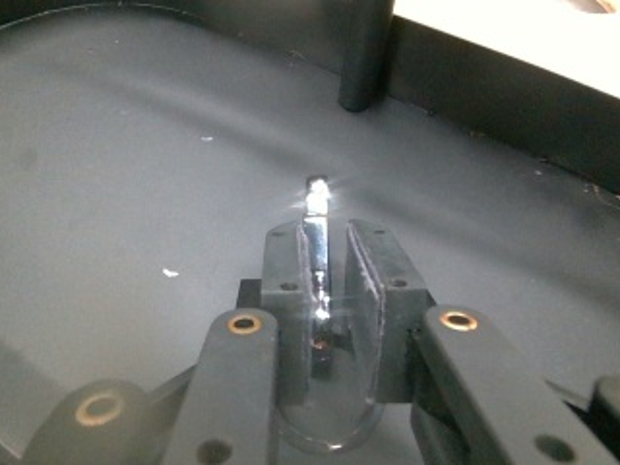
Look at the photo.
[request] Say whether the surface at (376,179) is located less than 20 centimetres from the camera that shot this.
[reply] Yep
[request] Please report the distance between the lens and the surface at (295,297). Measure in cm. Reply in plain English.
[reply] The distance between the lens and the surface at (295,297) is 7.3 centimetres.
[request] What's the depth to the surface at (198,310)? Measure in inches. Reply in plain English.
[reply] From where the picture was taken, the surface at (198,310) is about 4.5 inches away.
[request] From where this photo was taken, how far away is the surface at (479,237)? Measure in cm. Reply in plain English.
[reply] The surface at (479,237) sits 12.8 centimetres from the camera.
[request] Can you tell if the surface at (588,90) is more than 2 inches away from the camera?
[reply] Yep
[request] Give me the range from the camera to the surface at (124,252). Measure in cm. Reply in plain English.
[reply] Measured from the camera, the surface at (124,252) is 12.1 centimetres away.
